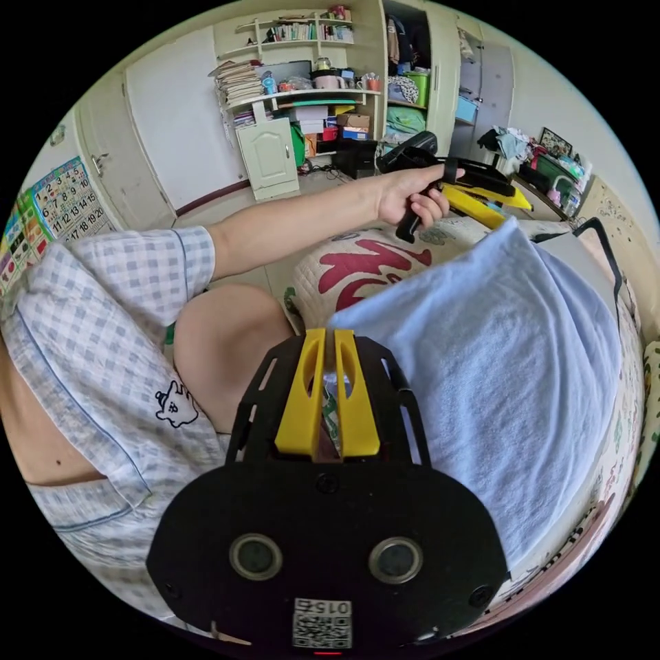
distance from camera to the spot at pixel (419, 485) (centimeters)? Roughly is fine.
4 centimeters
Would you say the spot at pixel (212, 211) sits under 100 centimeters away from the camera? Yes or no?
no
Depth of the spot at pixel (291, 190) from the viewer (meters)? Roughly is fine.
1.62 meters
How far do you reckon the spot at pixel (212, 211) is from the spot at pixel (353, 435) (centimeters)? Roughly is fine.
243 centimeters
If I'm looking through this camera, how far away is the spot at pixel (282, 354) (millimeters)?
97 millimeters
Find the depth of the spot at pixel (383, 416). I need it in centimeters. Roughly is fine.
7 centimeters
